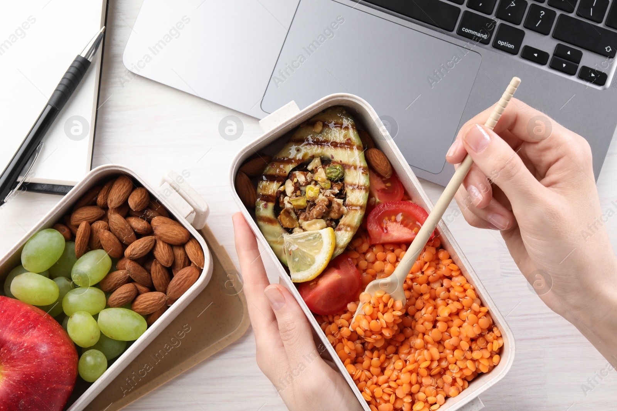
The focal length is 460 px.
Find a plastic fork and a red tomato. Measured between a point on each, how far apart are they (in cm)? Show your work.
Plastic fork: pixel (433, 217), depth ≈ 24.5 cm
Red tomato: pixel (395, 222), depth ≈ 27.0 cm
Offset across the image ≈ 1.6 cm
Depth offset = 27.0 - 24.5 = 2.5 cm
Total distance = √(offset across the image² + depth offset²) = √(1.6² + 2.5²) = 3.0 cm
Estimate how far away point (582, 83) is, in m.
0.299
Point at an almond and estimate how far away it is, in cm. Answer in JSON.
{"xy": [169, 230], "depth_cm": 26.9}
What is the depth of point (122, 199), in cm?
27.3
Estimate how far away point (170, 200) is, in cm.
27.0
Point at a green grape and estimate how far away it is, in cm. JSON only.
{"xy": [122, 324], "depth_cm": 25.7}
